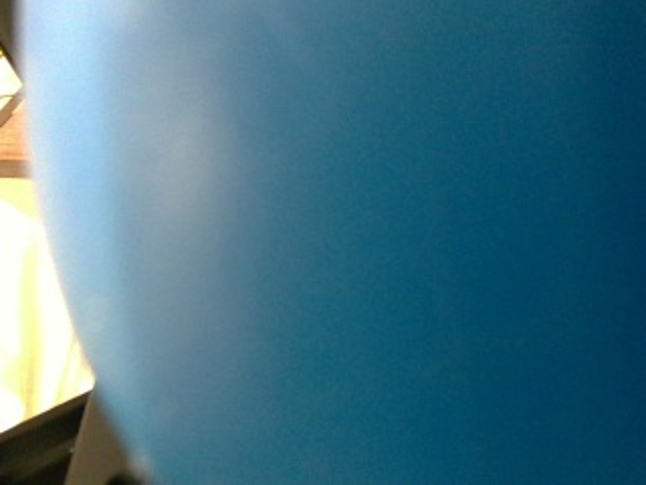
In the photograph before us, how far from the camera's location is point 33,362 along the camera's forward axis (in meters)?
0.295

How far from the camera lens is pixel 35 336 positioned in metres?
0.303

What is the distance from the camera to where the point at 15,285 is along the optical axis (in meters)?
0.318

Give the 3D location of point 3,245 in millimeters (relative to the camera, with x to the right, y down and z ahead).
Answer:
(-251, 2, 345)

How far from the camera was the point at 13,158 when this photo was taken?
1368 millimetres

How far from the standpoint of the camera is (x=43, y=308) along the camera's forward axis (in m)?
0.322

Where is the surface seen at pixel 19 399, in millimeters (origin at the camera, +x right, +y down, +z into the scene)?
(-191, 98, 276)

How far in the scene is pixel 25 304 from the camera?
0.312m

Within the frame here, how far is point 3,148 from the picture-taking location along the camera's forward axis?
4.613 ft

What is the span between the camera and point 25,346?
29.3 cm

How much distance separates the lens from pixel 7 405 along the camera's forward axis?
0.269 m
